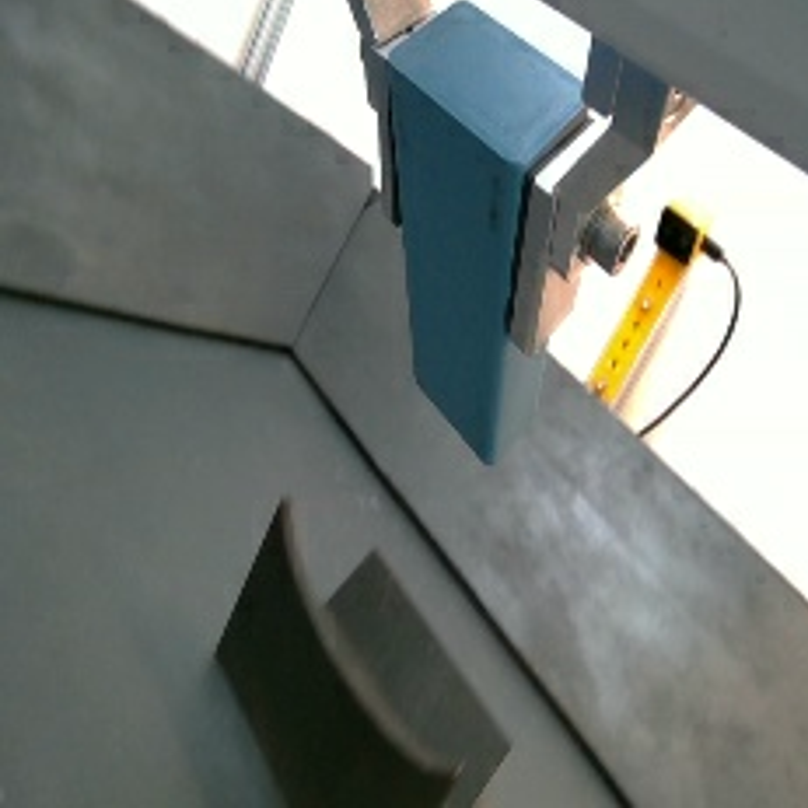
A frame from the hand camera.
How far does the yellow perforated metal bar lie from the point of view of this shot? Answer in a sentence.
I'd estimate 599 millimeters.

